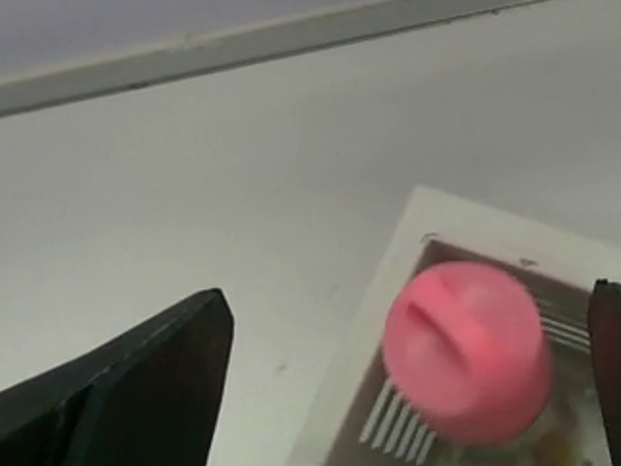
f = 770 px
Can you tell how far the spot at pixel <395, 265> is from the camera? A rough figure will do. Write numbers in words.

Twenty-three centimetres.

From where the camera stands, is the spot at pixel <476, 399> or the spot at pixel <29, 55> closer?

The spot at pixel <476, 399>.

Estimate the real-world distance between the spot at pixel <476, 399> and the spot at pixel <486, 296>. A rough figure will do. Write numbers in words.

Three centimetres.

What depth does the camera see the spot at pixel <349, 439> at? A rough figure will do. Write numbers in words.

Twenty-two centimetres.

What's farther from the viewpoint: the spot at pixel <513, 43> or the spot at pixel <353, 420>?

The spot at pixel <513, 43>.

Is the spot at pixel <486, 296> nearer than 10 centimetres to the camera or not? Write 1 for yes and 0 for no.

0

